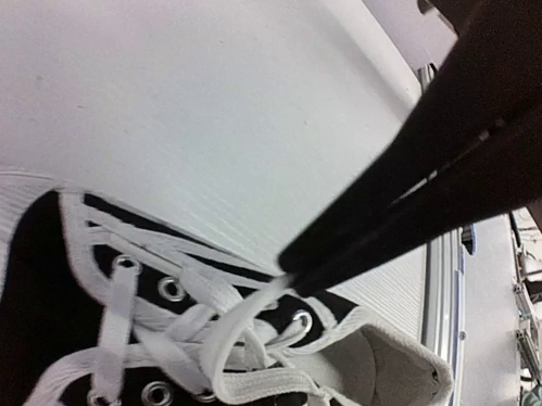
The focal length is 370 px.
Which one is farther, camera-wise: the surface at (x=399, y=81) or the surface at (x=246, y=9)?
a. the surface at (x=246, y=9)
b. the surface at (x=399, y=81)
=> b
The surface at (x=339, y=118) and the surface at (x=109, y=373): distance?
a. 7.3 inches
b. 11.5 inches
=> b
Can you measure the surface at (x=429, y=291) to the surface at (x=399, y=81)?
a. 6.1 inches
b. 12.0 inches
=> b
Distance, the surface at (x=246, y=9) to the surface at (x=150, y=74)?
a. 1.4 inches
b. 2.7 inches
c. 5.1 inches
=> c
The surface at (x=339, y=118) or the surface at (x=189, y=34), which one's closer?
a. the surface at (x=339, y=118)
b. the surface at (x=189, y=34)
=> b
